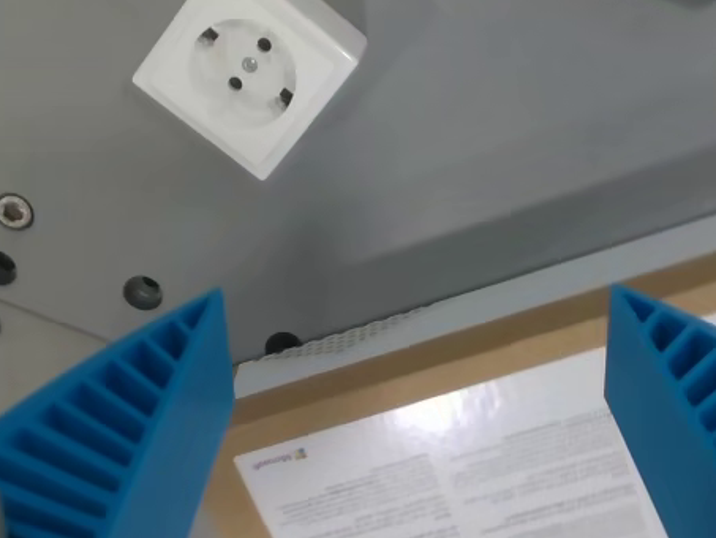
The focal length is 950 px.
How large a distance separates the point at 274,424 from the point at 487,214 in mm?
133

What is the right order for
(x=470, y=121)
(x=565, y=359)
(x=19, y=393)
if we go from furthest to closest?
(x=19, y=393), (x=470, y=121), (x=565, y=359)

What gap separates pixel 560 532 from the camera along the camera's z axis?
41.9 cm

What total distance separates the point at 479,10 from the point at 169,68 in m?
0.13

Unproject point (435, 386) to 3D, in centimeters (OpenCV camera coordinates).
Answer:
(3.2, 4.9, 39.6)

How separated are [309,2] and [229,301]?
14.8 cm

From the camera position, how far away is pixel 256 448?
1.354 ft

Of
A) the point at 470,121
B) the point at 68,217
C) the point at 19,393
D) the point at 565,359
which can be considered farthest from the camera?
the point at 19,393

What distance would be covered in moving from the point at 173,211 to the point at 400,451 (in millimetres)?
148

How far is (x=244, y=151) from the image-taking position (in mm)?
372

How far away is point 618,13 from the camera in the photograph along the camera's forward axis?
39.0 cm

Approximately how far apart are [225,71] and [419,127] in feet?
0.29

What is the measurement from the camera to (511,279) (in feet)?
1.44

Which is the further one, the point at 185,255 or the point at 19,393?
the point at 19,393

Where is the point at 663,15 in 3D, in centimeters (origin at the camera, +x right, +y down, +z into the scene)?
(12.4, -10.3, 38.9)

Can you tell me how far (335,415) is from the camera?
404mm

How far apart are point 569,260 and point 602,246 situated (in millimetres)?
16

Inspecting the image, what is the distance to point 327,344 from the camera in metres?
0.45

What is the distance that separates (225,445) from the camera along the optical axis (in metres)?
0.41

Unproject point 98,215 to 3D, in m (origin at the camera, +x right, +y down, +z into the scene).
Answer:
(-0.116, -0.024, 0.441)

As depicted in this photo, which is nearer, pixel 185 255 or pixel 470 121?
pixel 470 121

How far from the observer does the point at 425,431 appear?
1.325ft
